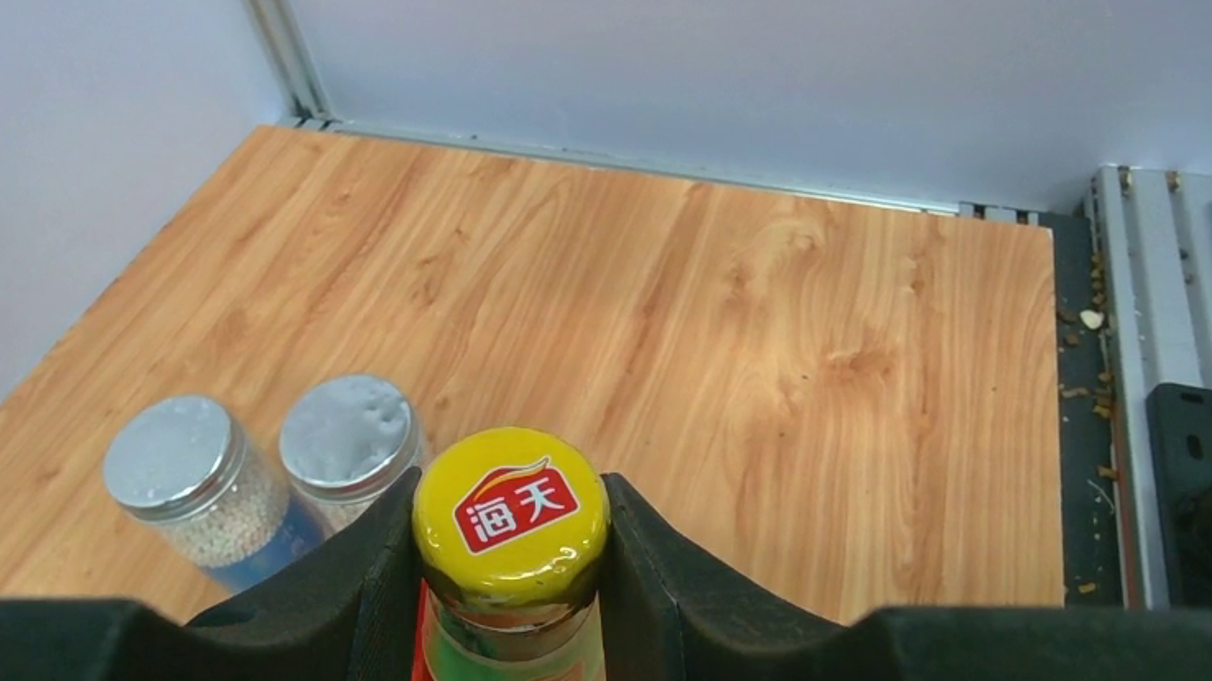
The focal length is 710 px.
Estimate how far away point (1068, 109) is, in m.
0.516
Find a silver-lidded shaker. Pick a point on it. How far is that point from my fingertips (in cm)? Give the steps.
Where the fingertips would meet: at (526, 479), depth ≈ 14.9 cm
Silver-lidded shaker: at (350, 432), depth ≈ 29.2 cm
Ahead = object depth − fingertip depth = 29.2 − 14.9 = 14.3 cm
Right of the fingertips ≈ -7.3 cm
Down from the fingertips ≈ -0.1 cm
Straight-line distance = √(ahead² + right² + down²) = √(14.3² + (-7.3)² + (-0.1)²) = 16.1 cm
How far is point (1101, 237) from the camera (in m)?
0.508
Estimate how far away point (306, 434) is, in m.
0.296
